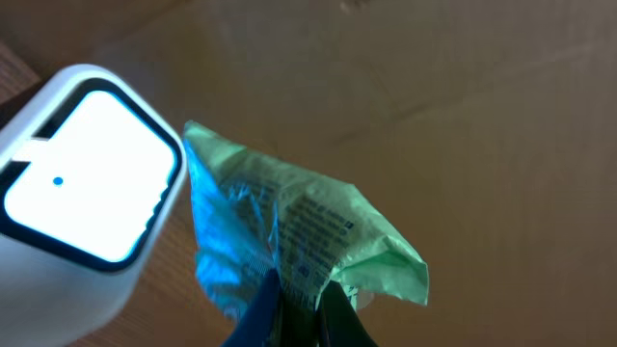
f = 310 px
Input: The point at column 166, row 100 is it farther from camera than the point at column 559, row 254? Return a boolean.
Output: False
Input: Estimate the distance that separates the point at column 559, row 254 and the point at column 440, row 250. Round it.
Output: 15cm.
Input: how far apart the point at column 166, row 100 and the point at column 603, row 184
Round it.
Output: 42cm.
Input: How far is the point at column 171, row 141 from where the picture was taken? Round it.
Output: 19cm.
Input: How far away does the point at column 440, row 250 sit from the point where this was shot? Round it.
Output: 36cm.
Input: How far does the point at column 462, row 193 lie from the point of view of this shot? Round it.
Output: 31cm.
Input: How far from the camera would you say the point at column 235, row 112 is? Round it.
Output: 25cm.
